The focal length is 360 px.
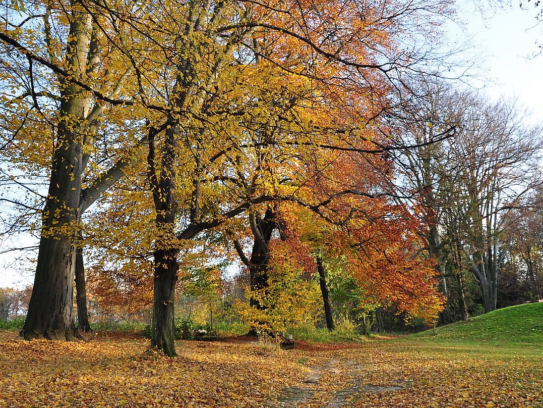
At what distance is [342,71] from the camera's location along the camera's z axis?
6.92 m

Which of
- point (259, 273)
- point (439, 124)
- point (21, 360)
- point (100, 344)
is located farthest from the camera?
point (259, 273)

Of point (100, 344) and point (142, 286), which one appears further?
point (142, 286)

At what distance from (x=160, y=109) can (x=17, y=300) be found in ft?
187

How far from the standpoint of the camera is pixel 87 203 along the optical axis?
9.80 m

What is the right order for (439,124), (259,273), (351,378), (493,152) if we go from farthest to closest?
1. (493,152)
2. (259,273)
3. (351,378)
4. (439,124)

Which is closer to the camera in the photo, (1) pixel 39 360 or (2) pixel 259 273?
(1) pixel 39 360

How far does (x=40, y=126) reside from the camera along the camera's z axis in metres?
7.46

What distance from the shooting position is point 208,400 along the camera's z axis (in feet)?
18.0

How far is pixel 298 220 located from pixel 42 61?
36.4 feet

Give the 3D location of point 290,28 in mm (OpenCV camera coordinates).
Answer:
(348, -3143, 6450)

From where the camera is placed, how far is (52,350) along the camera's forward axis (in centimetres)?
802

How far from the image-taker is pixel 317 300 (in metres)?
18.4

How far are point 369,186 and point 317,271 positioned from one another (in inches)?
377

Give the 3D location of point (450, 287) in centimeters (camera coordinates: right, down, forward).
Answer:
(1495, 697, 2964)

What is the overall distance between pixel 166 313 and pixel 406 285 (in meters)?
7.94

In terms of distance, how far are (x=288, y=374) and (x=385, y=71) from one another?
7.05m

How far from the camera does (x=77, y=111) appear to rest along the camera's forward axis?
9822 mm

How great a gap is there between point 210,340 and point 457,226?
13307 mm

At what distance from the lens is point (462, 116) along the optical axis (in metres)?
11.4

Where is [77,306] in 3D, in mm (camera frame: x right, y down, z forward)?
(-6916, 3672, 13063)

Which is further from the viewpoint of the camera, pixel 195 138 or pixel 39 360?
pixel 39 360

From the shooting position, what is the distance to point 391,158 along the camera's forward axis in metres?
4.46
